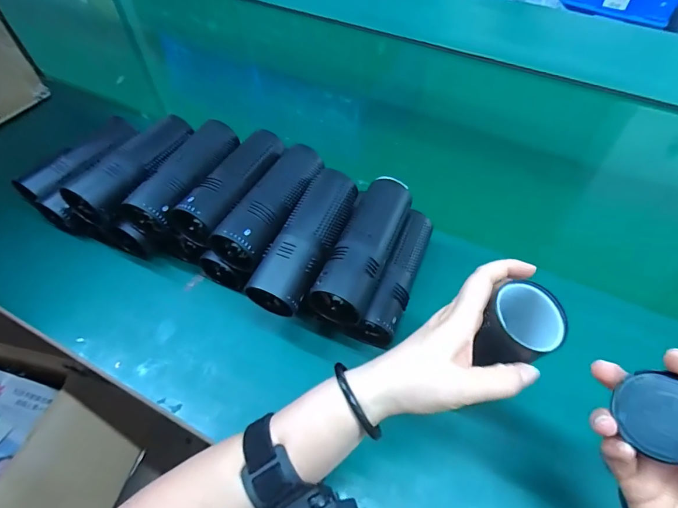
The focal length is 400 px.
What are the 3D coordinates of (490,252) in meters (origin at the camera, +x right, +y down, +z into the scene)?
(0.894, -0.010, 2.269)

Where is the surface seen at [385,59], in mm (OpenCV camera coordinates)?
(261, -1074, 2165)

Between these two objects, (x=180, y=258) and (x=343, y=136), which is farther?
(x=343, y=136)

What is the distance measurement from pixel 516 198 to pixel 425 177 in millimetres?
578

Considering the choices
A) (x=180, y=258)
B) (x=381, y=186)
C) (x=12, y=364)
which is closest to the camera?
(x=381, y=186)

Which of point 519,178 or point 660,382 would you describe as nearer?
point 660,382

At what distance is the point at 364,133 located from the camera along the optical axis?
2.394m

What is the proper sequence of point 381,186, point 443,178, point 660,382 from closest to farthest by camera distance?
point 660,382
point 381,186
point 443,178

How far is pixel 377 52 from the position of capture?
213.6 cm

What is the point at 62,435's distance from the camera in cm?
73.8

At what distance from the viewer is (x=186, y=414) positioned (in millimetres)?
395

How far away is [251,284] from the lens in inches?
14.95

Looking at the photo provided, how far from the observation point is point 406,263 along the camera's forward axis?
44.3 centimetres

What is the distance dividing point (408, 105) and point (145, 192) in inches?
84.06

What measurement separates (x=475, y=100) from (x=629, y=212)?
1.015 m

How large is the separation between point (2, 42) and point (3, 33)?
0.015 m

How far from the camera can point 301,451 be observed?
272mm

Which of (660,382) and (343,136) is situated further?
(343,136)

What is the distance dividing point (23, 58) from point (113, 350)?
612mm

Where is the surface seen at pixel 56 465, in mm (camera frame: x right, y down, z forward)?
(-498, 375, 732)

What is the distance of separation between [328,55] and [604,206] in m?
1.681

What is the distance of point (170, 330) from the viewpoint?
45.2 cm

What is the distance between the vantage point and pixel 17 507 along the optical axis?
693 millimetres
